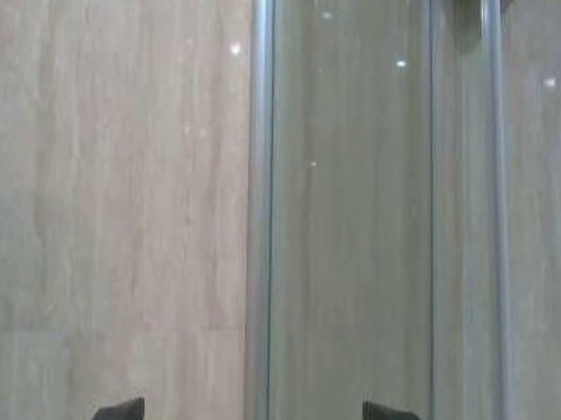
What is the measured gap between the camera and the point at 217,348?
89.3 cm

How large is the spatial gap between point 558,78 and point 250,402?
44.83 inches

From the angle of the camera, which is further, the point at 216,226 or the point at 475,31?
the point at 216,226

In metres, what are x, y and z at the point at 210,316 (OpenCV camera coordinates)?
(-0.139, 0.158, 0.892)

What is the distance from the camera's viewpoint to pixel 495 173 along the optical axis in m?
0.68

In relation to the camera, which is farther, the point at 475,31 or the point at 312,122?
the point at 312,122

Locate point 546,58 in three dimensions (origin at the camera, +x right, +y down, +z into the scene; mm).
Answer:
(762, -323, 1446)

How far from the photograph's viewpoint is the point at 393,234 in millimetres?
746

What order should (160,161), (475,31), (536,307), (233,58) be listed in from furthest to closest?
(536,307) → (233,58) → (160,161) → (475,31)

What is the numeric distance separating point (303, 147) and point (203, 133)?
20.1cm

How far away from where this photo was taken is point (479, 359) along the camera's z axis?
2.139ft

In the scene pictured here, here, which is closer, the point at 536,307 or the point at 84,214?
the point at 84,214

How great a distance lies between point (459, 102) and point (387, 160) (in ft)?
0.39

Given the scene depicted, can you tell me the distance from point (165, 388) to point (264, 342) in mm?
210

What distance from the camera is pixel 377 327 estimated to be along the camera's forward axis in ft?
2.45

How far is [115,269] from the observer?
77.7 cm

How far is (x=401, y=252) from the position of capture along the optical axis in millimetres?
731

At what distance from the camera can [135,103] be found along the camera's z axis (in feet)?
2.74

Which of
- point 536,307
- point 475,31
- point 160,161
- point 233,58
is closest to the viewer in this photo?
point 475,31

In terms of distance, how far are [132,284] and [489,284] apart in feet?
1.86

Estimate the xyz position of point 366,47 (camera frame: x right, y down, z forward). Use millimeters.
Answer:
(143, -206, 825)

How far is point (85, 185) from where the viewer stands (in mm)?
760

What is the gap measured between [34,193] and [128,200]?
15.8cm
